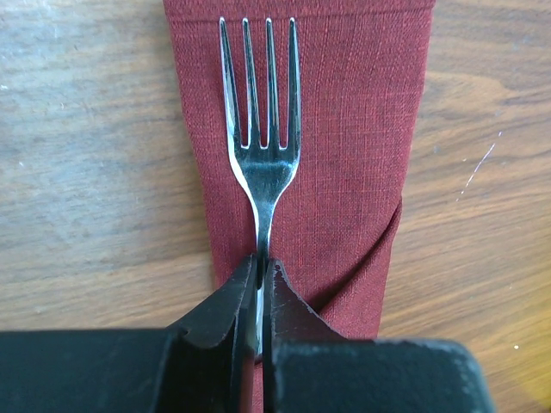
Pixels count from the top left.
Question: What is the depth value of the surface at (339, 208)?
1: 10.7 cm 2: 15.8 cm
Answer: 2

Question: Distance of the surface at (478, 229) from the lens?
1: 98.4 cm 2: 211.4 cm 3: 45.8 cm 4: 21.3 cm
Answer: 4

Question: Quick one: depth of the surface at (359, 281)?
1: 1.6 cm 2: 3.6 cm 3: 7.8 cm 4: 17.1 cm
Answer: 4

